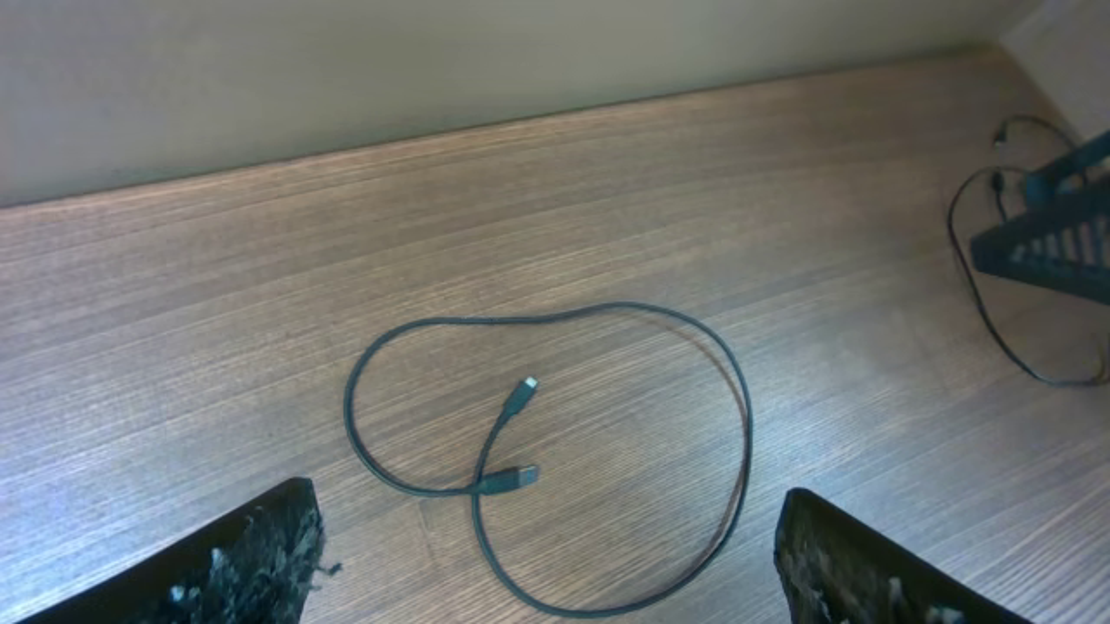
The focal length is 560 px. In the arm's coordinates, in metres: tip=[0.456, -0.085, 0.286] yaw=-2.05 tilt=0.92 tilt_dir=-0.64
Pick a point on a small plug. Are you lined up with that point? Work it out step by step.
Small plug: at (507, 479)
Going straight down, the gripper lands at: (451, 559)
Gap right in the image ≈ 0.031 m
Gap up in the image ≈ 0.050 m
Image right, in the arm's axes = (cos(yaw), sin(yaw)) = (cos(-2.05), sin(-2.05)) = (-0.461, -0.887)
Image up, in the arm's axes = (-sin(yaw), cos(yaw)) = (0.887, -0.461)
Move = gap right × image right + gap up × image up = 0.031 × (-0.461, -0.887) + 0.050 × (0.887, -0.461) = (0.030, -0.051) m
New position = tip + move = (0.456, -0.085) + (0.030, -0.051) = (0.486, -0.136) m
Distance to move = √(0.030² + (-0.051)²) = 0.059 m
Lined up (within 0.02 m)? 0.059 ≥ 0.02, so no
